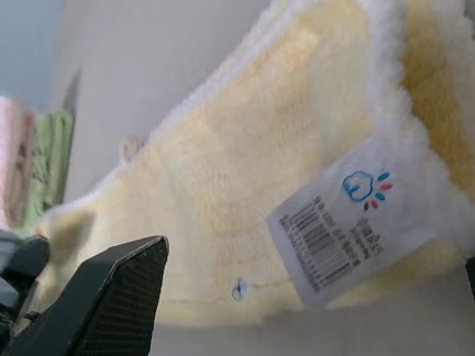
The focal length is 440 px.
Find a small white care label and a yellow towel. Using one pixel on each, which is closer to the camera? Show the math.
Small white care label: pixel (354, 221), depth: about 9.5 cm
Yellow towel: pixel (227, 149), depth: about 14.9 cm
Comparison: 9.5 < 14.9
Closer: small white care label
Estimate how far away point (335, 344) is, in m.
0.122
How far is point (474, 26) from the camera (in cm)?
9.4
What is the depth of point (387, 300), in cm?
10.7
